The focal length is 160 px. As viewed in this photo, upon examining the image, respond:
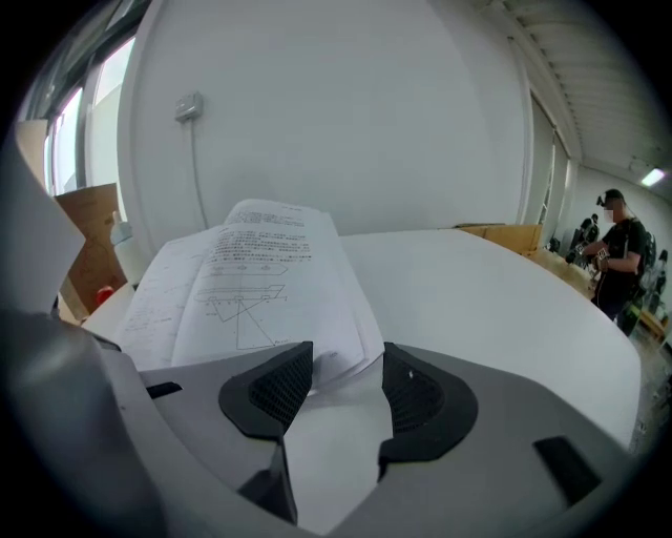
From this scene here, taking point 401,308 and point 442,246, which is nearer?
point 401,308

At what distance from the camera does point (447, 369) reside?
0.067 metres

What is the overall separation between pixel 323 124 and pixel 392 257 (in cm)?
46.8

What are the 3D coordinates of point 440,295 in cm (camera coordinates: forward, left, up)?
(18.7, -12.9, -3.7)

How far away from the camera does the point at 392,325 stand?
153 millimetres

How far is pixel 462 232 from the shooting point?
0.447 metres

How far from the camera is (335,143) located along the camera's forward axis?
0.434 m

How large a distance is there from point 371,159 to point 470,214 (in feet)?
2.101

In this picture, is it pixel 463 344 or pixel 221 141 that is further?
pixel 221 141

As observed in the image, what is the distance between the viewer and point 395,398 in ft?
0.278

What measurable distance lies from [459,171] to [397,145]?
1.180 ft

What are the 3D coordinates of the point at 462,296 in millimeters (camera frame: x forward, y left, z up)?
(179, -160, -39)

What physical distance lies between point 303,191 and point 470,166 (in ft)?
2.635

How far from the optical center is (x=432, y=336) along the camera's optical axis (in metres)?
0.134

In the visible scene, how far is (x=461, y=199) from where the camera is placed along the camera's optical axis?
641 millimetres

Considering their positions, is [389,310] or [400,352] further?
[389,310]

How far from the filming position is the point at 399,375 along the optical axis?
0.274 ft
